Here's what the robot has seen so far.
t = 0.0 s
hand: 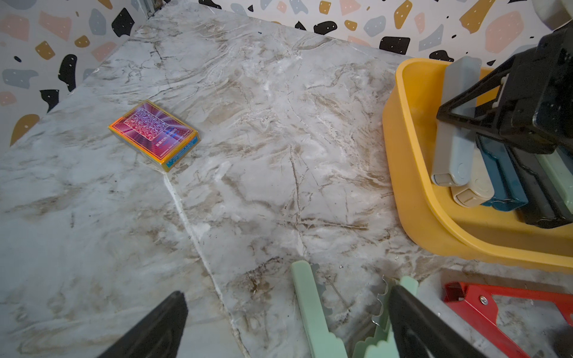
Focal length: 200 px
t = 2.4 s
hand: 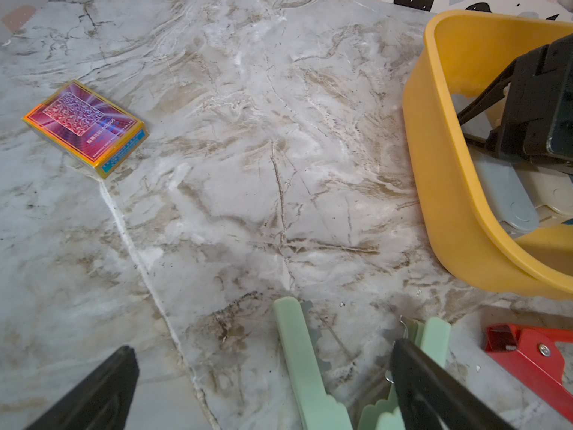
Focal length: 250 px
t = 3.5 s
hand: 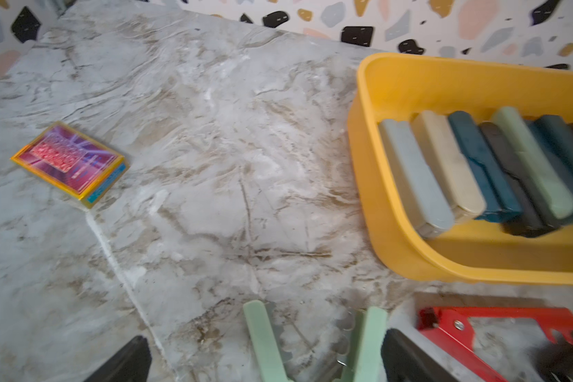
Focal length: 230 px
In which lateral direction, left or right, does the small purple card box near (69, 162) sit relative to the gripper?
Left
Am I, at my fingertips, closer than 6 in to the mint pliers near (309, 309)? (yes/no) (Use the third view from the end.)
Yes
